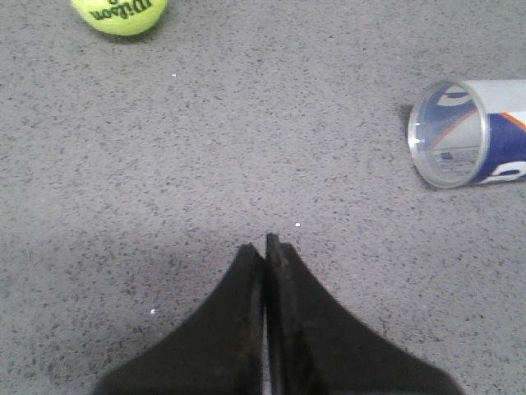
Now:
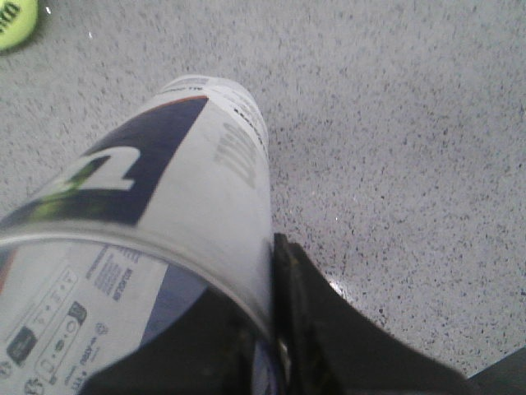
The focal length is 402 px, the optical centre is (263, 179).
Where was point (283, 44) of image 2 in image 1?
[365, 126]
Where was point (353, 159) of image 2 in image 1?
[406, 256]
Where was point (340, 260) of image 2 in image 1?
hidden
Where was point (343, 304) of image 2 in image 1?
on the gripper
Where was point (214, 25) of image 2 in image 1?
[306, 88]
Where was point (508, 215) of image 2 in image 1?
out of view
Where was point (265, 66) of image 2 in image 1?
[343, 139]
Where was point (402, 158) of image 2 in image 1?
[455, 274]
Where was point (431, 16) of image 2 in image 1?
hidden
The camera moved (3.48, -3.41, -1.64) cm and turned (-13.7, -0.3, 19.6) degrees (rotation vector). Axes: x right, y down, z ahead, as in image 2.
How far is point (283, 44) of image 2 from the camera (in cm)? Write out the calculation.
In image 1: (365, 126)
Lens distortion: small
Corrected for the turn = (365, 126) rotated by (13.7, 0.3, -19.6) degrees = (332, -10)
Disparity in y = -10 - 44 = -54 px
Pixels from centre = -10 - 179 = -189 px
Depth = (focal length × move down - pixels from centre × move ahead) / disparity = (402 × (-3.41) - (-189) × (-1.64)) / (-54) = (-1370.82 - 309.96) / (-54) = -1680.78 / (-54) = 31.1 cm
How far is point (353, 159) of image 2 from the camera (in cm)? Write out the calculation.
In image 1: (406, 256)
Lens distortion: small
Corrected for the turn = (406, 256) rotated by (13.7, 0.3, -19.6) degrees = (409, 108)
Disparity in x = 409 - 353 = 56 px
Pixels from centre = 409 - 263 = 146 px
Depth = (focal length × move right - pixels from centre × move ahead) / disparity = (402 × 3.48 - 146 × (-1.64)) / 56 = (1398.96 - (-239.44)) / 56 = 1638.4 / 56 = 29.3 cm
